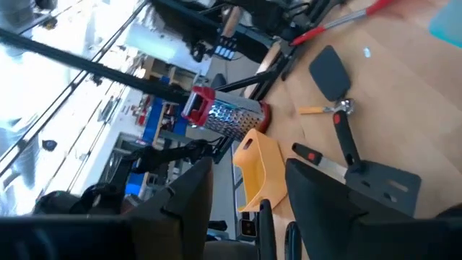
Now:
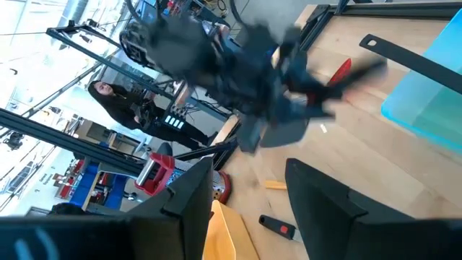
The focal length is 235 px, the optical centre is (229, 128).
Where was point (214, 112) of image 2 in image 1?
[262, 37]
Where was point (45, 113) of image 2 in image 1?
[113, 52]
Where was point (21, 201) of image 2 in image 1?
[111, 127]
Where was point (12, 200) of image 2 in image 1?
[106, 126]
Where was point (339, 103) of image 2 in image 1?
[390, 19]
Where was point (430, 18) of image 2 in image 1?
out of view
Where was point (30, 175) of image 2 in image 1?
[114, 106]
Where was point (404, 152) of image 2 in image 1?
[456, 77]
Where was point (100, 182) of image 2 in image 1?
[168, 112]
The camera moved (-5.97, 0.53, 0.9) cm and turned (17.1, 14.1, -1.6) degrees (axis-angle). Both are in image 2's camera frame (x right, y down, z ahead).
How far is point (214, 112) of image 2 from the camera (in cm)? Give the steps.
In image 1: (262, 37)
Lens distortion: small
Without the rotation = (262, 37) rotated by (-17.1, -14.1, 1.6) degrees = (205, 112)
Disparity in x = 205 − 214 = -9 px, too small to triangulate
Depth by eye ≈ 220.5 cm
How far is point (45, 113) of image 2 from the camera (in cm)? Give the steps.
In image 1: (113, 52)
Lens distortion: small
Without the rotation = (113, 52) rotated by (-17.1, -14.1, 1.6) degrees = (41, 114)
Disparity in x = 41 − 45 = -4 px, too small to triangulate
Depth by eye ≈ 443.4 cm
